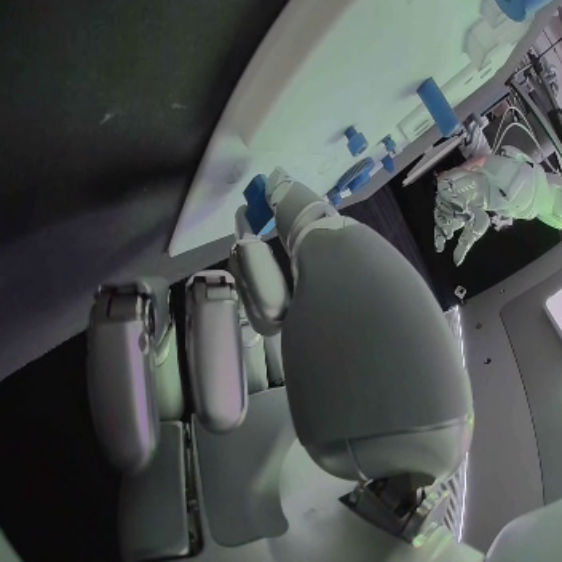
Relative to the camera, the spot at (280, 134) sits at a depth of 0.089 m.
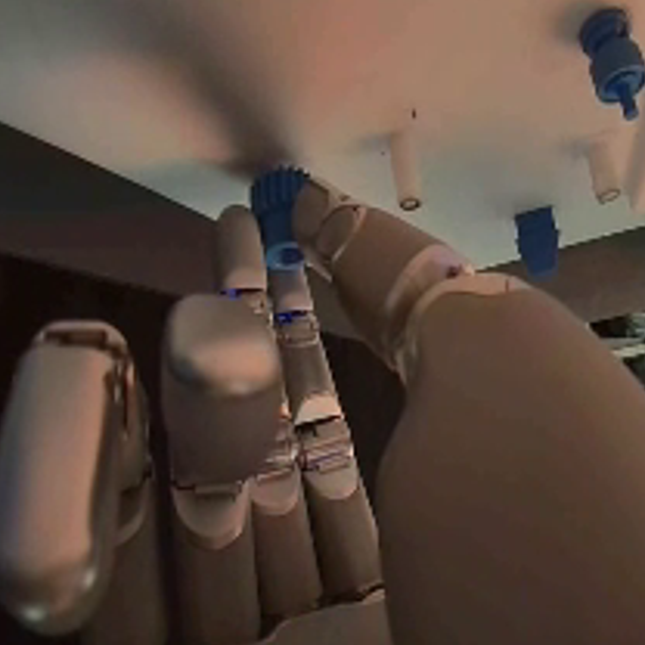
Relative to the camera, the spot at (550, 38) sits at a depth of 0.086 m.
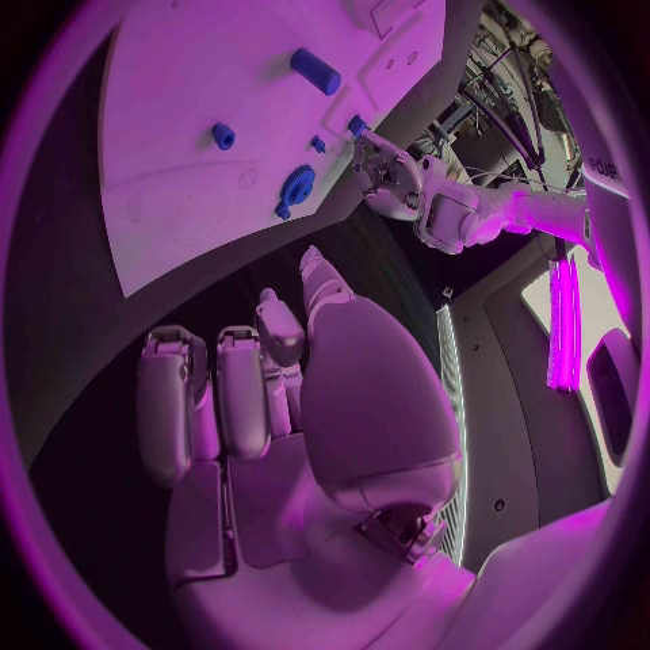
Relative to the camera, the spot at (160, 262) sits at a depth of 0.140 m.
